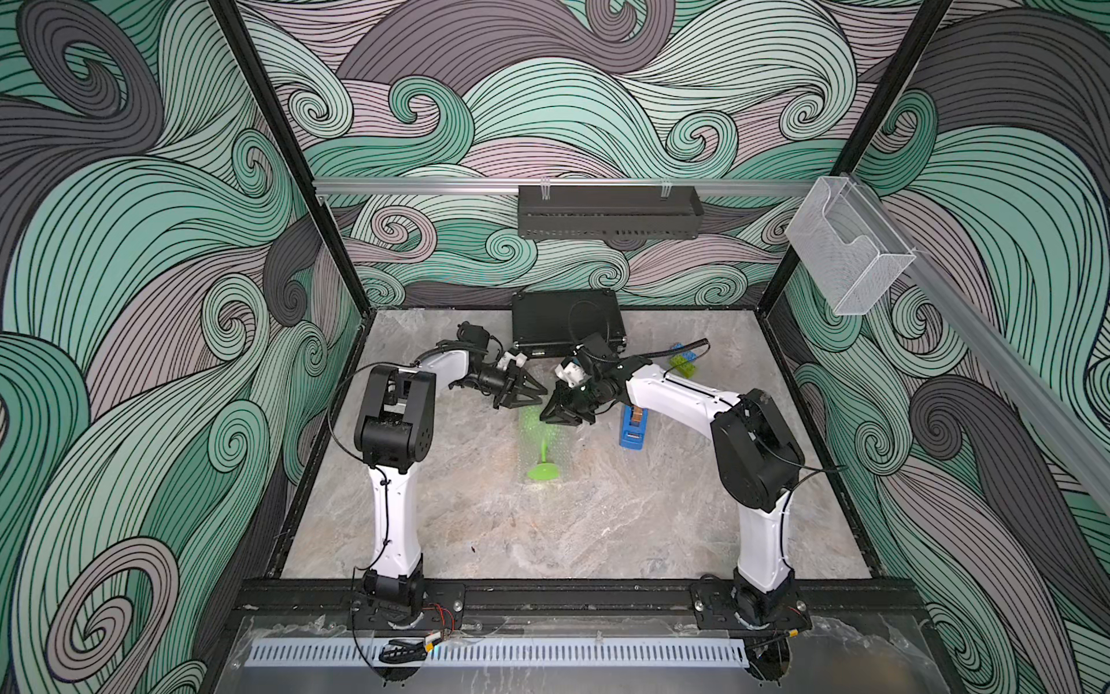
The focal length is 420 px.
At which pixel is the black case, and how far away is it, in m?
(569, 320), 0.798 m
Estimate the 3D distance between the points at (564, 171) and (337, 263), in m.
0.65
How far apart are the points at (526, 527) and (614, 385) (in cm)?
36.2
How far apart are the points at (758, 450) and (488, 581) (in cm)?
55.7
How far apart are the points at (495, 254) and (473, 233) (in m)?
0.08
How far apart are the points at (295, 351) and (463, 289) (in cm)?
46.8
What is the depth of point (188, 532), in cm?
66.4
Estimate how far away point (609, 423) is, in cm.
99.3
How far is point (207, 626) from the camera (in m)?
0.70
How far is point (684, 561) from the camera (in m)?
0.80
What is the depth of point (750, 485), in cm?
51.6
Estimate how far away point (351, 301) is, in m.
1.21
